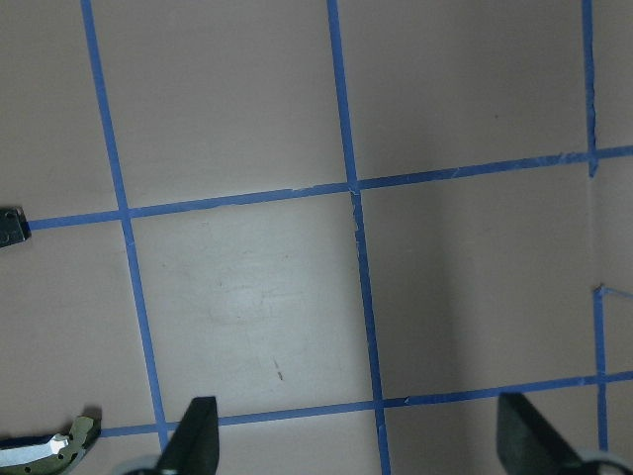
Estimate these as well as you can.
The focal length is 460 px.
What is the depth value of the surface at <294, 326>?
Answer: 49.0 cm
From where this photo was taken, how far away is the surface at <433, 242>?
Answer: 47.6 cm
Would you say the surface at <216, 227> lies more than 20 cm from where the camera is? (yes/no)
Answer: yes
how far away is the surface at <511, 134> from the camera in this shot
Answer: 45.9 cm
Now find how far the surface at <294, 326> is from the surface at <511, 134>.
Answer: 29.8 cm
